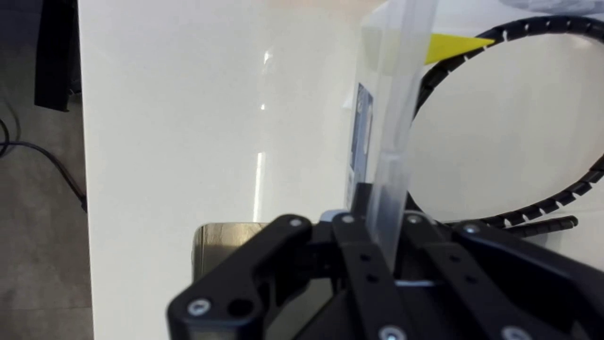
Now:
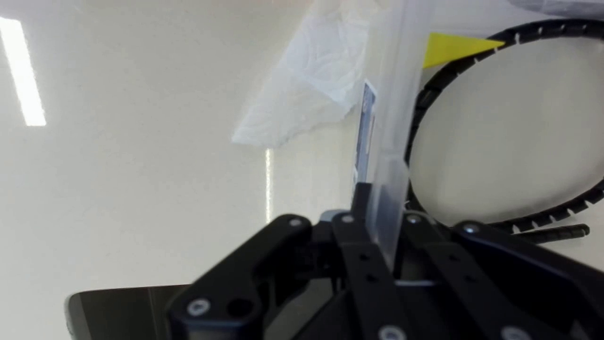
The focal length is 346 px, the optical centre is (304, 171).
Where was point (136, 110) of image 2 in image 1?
[284, 77]
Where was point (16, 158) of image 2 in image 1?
[195, 106]
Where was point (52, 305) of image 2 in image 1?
[184, 235]
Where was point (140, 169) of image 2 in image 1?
[278, 122]
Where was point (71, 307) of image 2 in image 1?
[198, 237]
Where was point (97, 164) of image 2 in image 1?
[249, 115]
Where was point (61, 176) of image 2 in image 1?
[222, 123]
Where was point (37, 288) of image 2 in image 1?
[177, 217]
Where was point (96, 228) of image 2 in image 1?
[235, 167]
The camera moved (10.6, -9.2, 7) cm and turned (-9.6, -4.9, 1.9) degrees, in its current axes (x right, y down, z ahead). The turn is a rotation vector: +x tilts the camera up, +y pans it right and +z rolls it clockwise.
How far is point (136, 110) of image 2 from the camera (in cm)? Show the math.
Match in image 1: (284, 77)
Lens distortion: small
Without the rotation = (284, 77) rotated by (9.6, 4.9, -1.9) degrees = (309, 12)
Disparity in x = 309 - 136 = 173 px
Pixels from centre = 309 - 304 = 5 px
Depth = (focal length × move right - pixels from centre × move ahead) / disparity = (346 × 10.6 - 5 × 7) / 173 = (3667.6 - 35) / 173 = 3632.6 / 173 = 21.0 cm
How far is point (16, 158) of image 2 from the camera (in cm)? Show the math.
Match in image 1: (195, 106)
Lens distortion: small
Without the rotation = (195, 106) rotated by (9.6, 4.9, -1.9) degrees = (220, 49)
Disparity in x = 220 - 16 = 204 px
Pixels from centre = 220 - 304 = -84 px
Depth = (focal length × move right - pixels from centre × move ahead) / disparity = (346 × 10.6 - (-84) × 7) / 204 = (3667.6 - (-588)) / 204 = 4255.6 / 204 = 20.9 cm
